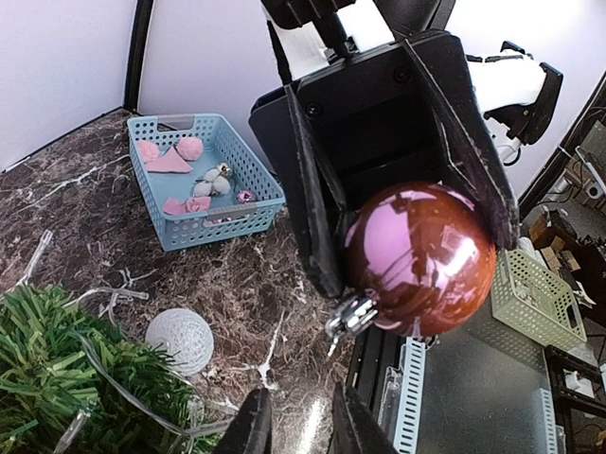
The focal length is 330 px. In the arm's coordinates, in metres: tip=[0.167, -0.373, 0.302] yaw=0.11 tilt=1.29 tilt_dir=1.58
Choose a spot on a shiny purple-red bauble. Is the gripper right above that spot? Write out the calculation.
Shiny purple-red bauble: at (421, 253)
Spot straight below the gripper: below the picture
Gap right in the picture ≈ 0.012 m
Gap up in the picture ≈ 0.020 m
Picture right, in the arm's axes = (cos(yaw), sin(yaw)) = (cos(0.11), sin(0.11)) = (0.994, 0.110)
Picture up, in the arm's axes = (-sin(yaw), cos(yaw)) = (-0.110, 0.994)
Move = gap right · picture right + gap up · picture up = 0.012 · (0.994, 0.110) + 0.020 · (-0.110, 0.994) = (0.010, 0.021) m
Goal = tip + move = (0.167, -0.373) + (0.010, 0.021) = (0.177, -0.352) m
Distance to move = √(0.010² + 0.021²) = 0.023 m
Lined up (within 0.02 m)? 0.023 ≥ 0.02, so no
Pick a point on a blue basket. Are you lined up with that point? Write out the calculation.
Blue basket: at (192, 229)
Spot straight below the gripper: below the picture
Gap right in the picture ≈ -0.080 m
Gap up in the picture ≈ 0.309 m
Picture right, in the arm's axes = (cos(yaw), sin(yaw)) = (cos(0.11), sin(0.11)) = (0.994, 0.110)
Picture up, in the arm's axes = (-sin(yaw), cos(yaw)) = (-0.110, 0.994)
Move = gap right · picture right + gap up · picture up = -0.080 · (0.994, 0.110) + 0.309 · (-0.110, 0.994) = (-0.114, 0.298) m
Goal = tip + move = (0.167, -0.373) + (-0.114, 0.298) = (0.053, -0.075) m
Distance to move = √((-0.114)² + 0.298²) = 0.319 m
Lined up (within 0.02 m)? 0.319 ≥ 0.02, so no
